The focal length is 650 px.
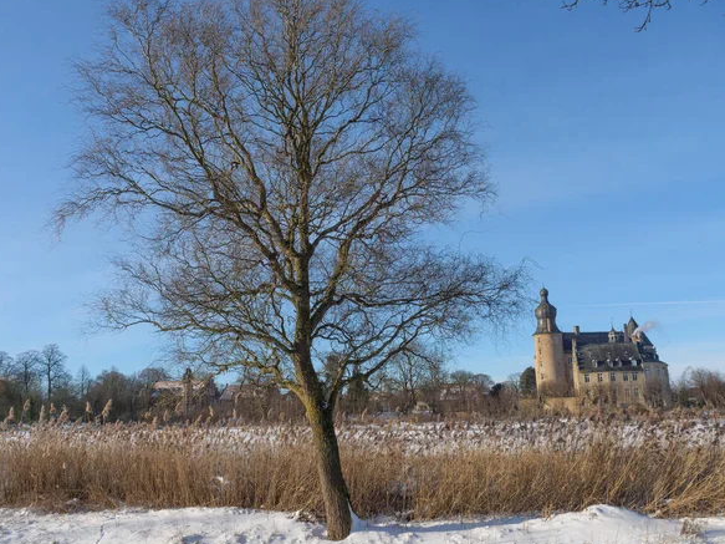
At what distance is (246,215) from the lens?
673 cm

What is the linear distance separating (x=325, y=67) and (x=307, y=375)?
3155mm

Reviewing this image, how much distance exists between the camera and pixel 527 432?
912 cm

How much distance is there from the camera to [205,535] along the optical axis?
6658 millimetres

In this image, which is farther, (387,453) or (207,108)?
(387,453)

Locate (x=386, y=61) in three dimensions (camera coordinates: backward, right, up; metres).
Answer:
(-6.85, 0.25, 2.21)

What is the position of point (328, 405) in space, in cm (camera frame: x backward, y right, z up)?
(-657, -34, -134)

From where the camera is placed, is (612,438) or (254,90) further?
(612,438)

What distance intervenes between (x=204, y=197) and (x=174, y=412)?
223cm

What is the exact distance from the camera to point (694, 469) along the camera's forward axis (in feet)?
25.9

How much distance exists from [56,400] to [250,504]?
29.4m

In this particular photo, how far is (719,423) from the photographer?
9452 mm

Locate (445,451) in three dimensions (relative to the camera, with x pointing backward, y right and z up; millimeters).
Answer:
(-8378, 1071, -2303)

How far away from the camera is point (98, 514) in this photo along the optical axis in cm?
775

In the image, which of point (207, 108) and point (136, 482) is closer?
point (207, 108)

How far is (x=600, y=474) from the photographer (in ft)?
25.8

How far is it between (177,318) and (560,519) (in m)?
4.50

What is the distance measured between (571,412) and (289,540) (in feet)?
19.0

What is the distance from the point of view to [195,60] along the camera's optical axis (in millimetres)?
6511

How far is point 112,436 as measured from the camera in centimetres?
941

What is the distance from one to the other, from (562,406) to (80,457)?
867cm
